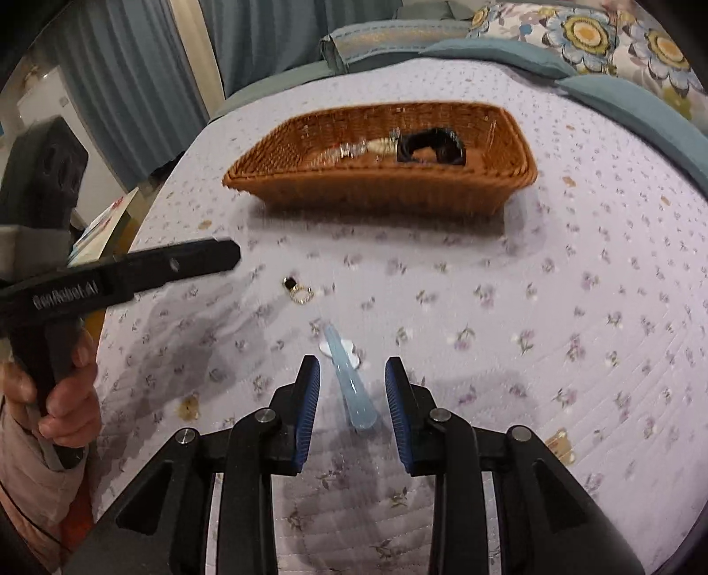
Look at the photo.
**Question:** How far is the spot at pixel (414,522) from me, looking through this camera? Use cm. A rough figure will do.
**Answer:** ~9 centimeters.

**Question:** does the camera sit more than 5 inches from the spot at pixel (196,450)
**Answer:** Nope.

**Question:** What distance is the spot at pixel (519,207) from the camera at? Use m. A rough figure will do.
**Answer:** ~0.21 meters.

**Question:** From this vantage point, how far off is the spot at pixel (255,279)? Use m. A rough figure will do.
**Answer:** ~0.22 meters.

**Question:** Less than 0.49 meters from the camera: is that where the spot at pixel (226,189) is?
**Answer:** Yep.

